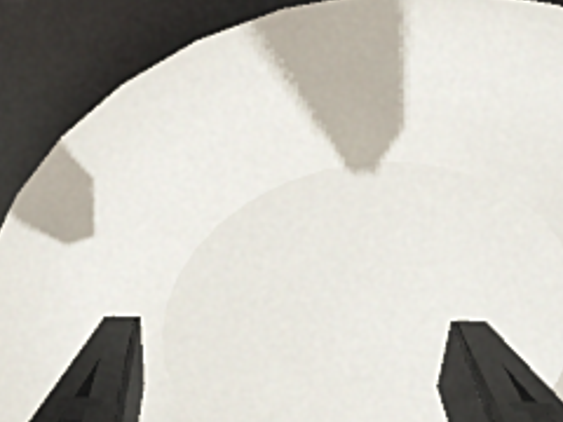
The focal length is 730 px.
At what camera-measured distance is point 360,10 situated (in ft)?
0.329

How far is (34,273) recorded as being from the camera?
0.121 metres

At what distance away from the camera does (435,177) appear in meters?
0.128

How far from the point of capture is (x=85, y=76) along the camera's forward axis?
0.118 meters

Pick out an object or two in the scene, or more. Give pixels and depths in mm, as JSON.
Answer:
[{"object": "plate", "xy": [353, 263], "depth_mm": 136}]

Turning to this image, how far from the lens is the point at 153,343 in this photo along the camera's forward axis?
0.142 meters
